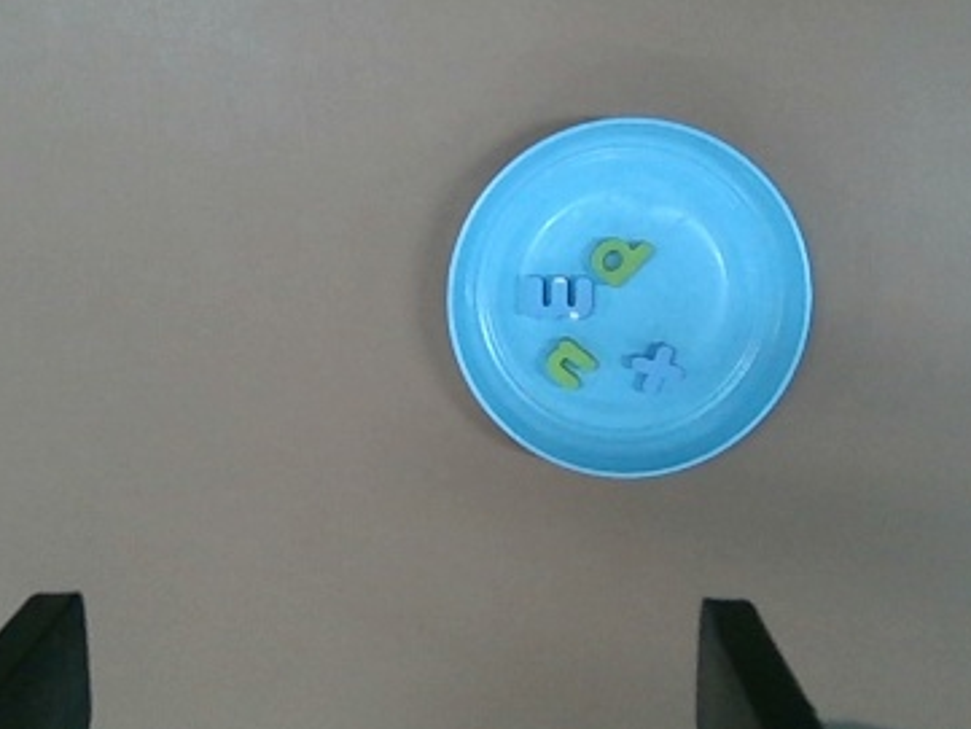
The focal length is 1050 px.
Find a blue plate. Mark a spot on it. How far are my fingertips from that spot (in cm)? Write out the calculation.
Where the fingertips would meet: at (392, 658), depth ≈ 16.4 cm
Blue plate: at (630, 291), depth ≈ 59.5 cm
Forward = object depth − fingertip depth = 59.5 − 16.4 = 43.1 cm
Right of the fingertips ≈ 10.9 cm
Down from the fingertips ≈ -4.7 cm
Distance = √(forward² + right² + down²) = √(43.1² + 10.9² + (-4.7)²) = 44.7 cm
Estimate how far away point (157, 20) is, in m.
0.587
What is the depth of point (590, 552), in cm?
61.7
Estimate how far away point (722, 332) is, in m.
0.597
